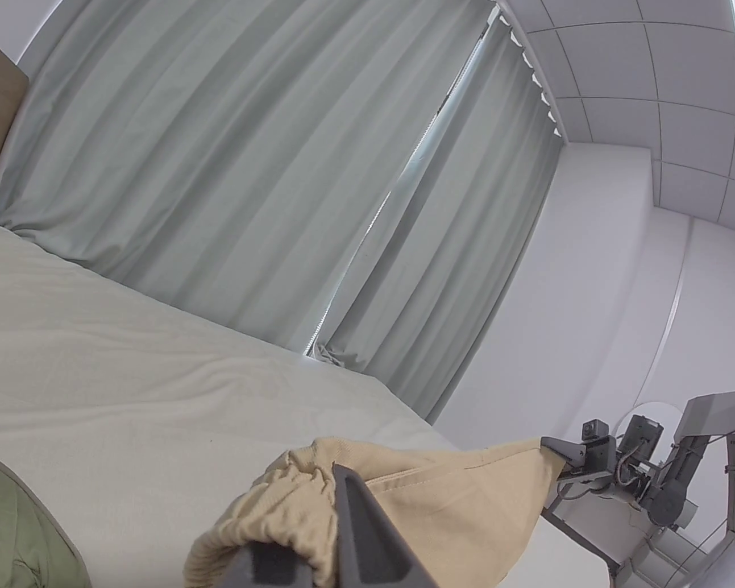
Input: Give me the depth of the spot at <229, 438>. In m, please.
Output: roughly 0.451 m
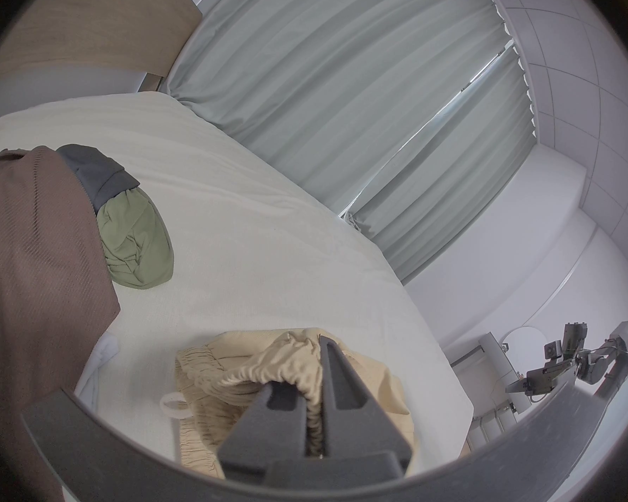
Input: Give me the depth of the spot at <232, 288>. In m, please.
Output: roughly 0.265 m
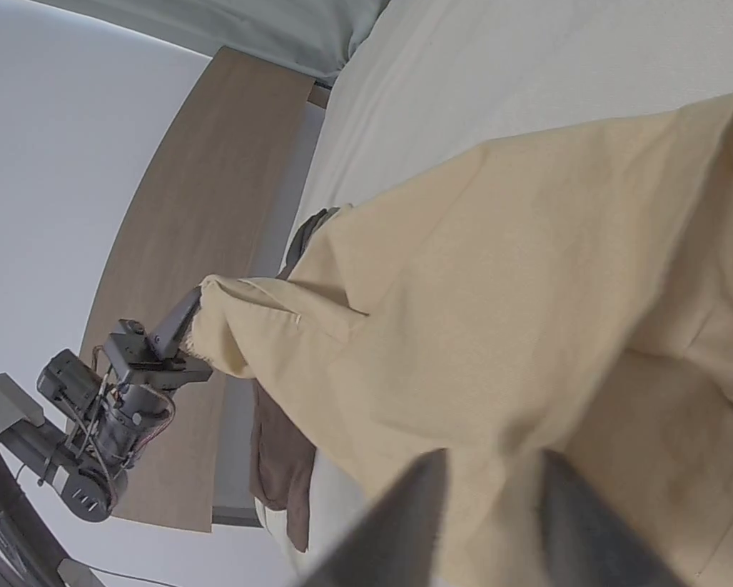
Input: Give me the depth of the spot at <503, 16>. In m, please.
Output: roughly 0.280 m
